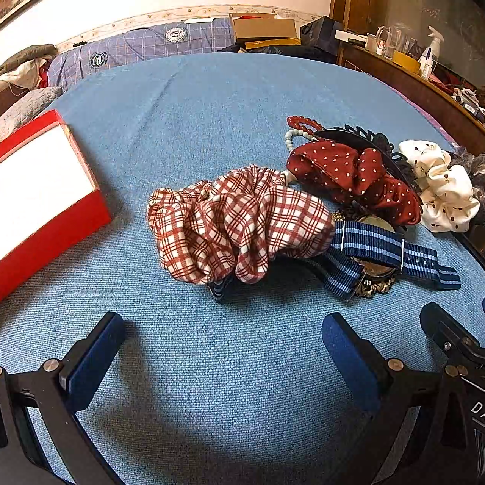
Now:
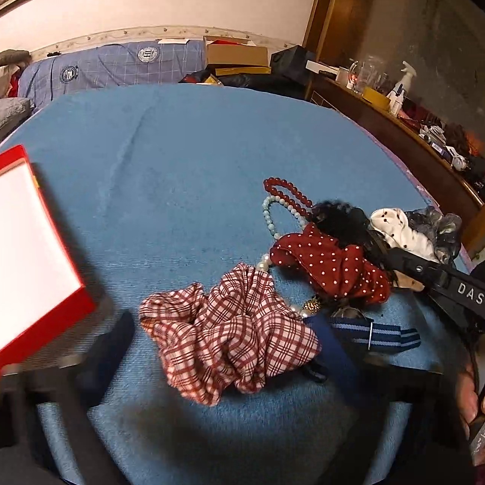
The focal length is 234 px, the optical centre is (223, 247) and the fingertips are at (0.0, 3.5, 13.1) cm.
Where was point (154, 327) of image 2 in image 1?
[157, 213]
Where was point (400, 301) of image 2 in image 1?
[435, 238]
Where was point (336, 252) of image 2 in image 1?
[350, 152]
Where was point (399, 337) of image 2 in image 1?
[437, 268]
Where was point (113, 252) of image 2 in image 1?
[134, 175]
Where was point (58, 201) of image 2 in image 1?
[89, 147]
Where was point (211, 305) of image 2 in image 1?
[215, 189]
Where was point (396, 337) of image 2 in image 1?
[433, 263]
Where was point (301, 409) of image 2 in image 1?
[320, 331]
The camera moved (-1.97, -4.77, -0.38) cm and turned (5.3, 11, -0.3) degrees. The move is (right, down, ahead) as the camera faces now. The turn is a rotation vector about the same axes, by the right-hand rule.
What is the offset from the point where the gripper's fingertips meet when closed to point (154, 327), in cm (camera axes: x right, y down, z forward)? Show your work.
Match in image 1: (157, 213)
Lens distortion: small
Corrected for the turn = (157, 213) rotated by (-5.3, -11, 0.3) degrees = (106, 233)
Parallax in y = 233 - 327 = -94 px
Pixels from centre = 233 - 247 = -14 px
Depth = (focal length · move down - pixels from centre · move ahead) / parallax = (234 · (-4.77) - (-14) · (-0.38)) / (-94) = (-1116.18 - 5.32) / (-94) = -1121.5 / (-94) = 11.9 cm
Right of the camera ≈ -3.8 cm
Down from the camera ≈ 4.4 cm
From the fingertips = (right, down, depth) - fingertips = (-3.8, 4.4, 11.9) - (0.0, 3.5, 13.1) = (-3.8, 0.9, -1.2) cm
Would the fingertips close on that exact spot? maybe
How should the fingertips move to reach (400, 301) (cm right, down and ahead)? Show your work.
Match in image 1: (435, 238)
Lens distortion: too large to triangulate
Depth by eye ≈ 18.2 cm
Right of the camera ≈ 17.8 cm
Down from the camera ≈ 5.4 cm
From the fingertips = (right, down, depth) - fingertips = (17.8, 5.4, 18.2) - (0.0, 3.5, 13.1) = (17.8, 1.9, 5.1) cm
Would the fingertips close on that exact spot? no
